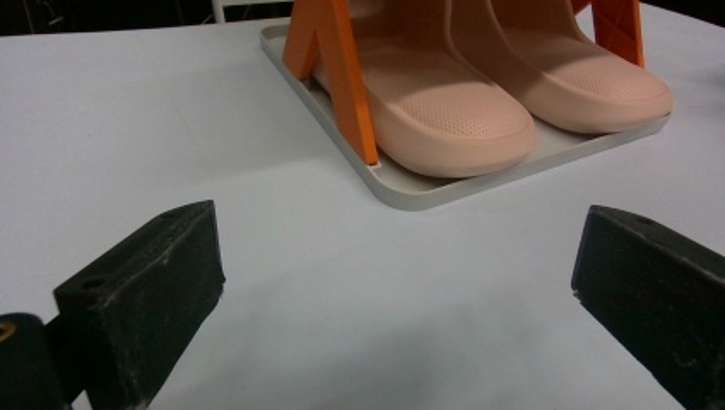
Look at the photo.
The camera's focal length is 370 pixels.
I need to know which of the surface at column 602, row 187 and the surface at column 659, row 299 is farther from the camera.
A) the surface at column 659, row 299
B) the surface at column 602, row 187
B

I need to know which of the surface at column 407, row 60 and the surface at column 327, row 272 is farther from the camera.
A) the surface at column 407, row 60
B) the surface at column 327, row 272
A

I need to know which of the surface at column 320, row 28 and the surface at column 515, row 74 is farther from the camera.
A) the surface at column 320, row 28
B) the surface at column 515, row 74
B

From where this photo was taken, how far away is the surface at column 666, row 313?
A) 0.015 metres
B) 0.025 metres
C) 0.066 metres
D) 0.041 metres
C

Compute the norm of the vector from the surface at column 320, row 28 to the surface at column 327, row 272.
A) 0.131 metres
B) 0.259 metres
A

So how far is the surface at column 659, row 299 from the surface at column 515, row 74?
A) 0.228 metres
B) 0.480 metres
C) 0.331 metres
A

